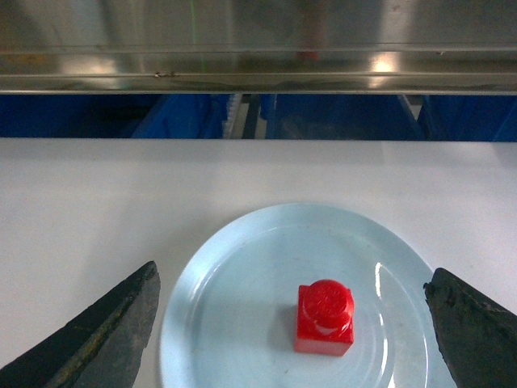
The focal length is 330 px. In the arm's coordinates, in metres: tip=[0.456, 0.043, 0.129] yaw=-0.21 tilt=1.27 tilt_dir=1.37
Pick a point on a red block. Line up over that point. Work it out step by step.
Red block: pixel (325, 302)
Going straight down, the gripper lands at: (286, 382)
Error right in the image ≈ 0.022 m
Error up in the image ≈ 0.027 m
Image right, in the arm's axes = (cos(yaw), sin(yaw)) = (cos(-0.21), sin(-0.21)) = (0.978, -0.208)
Image up, in the arm's axes = (-sin(yaw), cos(yaw)) = (0.208, 0.978)
Move = error right · image right + error up · image up = 0.022 · (0.978, -0.208) + 0.027 · (0.208, 0.978) = (0.027, 0.022) m
Target = tip + move = (0.456, 0.043) + (0.027, 0.022) = (0.483, 0.065) m
Distance to move = √(0.027² + 0.022²) = 0.035 m
Lined up before the move (within 0.02 m)? 0.035 ≥ 0.02, so no
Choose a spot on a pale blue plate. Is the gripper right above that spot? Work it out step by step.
Pale blue plate: pixel (229, 327)
Going straight down, the gripper lands at: (286, 382)
Error right in the image ≈ -0.038 m
Error up in the image ≈ 0.033 m
Image right, in the arm's axes = (cos(yaw), sin(yaw)) = (cos(-0.21), sin(-0.21)) = (0.978, -0.208)
Image up, in the arm's axes = (-sin(yaw), cos(yaw)) = (0.208, 0.978)
Move = error right · image right + error up · image up = -0.038 · (0.978, -0.208) + 0.033 · (0.208, 0.978) = (-0.030, 0.040) m
Target = tip + move = (0.456, 0.043) + (-0.030, 0.040) = (0.426, 0.083) m
Distance to move = √((-0.030)² + 0.040²) = 0.050 m
Lined up (within 0.02 m)? 0.050 ≥ 0.02, so no
